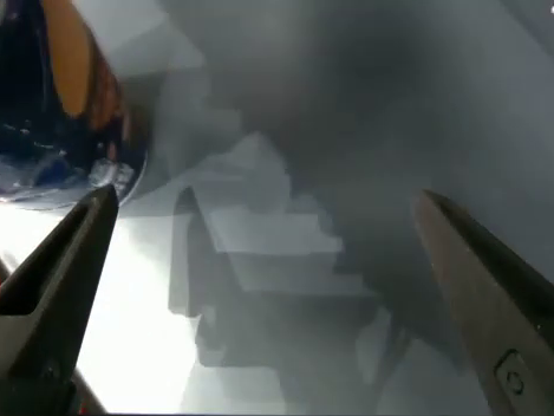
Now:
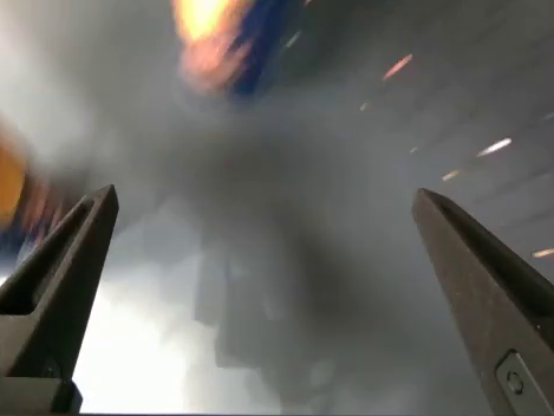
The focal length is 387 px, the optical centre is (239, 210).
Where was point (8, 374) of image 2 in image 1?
on the gripper
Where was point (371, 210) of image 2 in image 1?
[519, 135]
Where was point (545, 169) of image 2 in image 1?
out of view
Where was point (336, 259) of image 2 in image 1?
[464, 193]
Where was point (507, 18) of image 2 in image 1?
out of view
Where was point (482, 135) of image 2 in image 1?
out of view
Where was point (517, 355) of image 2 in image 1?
on the gripper
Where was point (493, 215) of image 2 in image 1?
out of view
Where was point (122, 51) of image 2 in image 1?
out of view
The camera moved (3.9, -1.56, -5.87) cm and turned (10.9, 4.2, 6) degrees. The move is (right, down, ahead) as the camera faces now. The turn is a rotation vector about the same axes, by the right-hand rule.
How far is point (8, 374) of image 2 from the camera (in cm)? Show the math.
Same point in image 1: it moves with the camera, so can't triangulate
Depth ≈ 6.5 cm
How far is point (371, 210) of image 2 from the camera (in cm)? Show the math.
Same point in image 1: (519, 135)
Lens distortion: small
Corrected for the turn = (519, 135) rotated by (-10.9, -4.2, -6) degrees = (467, 186)
Parallax in x = 467 - 371 = 96 px
Pixels from centre = 467 - 239 = 228 px
Depth = (focal length × move right - pixels from centre × move ahead) / parallax = (387 × 3.9 - 228 × (-5.87)) / 96 = (1509.3 - (-1338.36)) / 96 = 2847.66 / 96 = 29.7 cm
